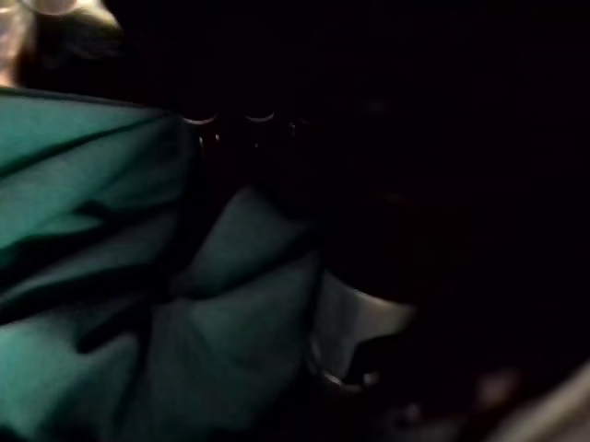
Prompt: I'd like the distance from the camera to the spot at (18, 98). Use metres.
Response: Close to 0.066 metres.

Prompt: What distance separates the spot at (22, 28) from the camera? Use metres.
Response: 0.105 metres, roughly.

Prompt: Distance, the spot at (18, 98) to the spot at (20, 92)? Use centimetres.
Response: Looks like 0.4 centimetres.

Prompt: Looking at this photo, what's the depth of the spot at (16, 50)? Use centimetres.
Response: The depth is 10.6 centimetres.

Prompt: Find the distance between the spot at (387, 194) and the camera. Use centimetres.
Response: Approximately 6.3 centimetres.

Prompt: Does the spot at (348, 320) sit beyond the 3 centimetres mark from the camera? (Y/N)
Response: Y

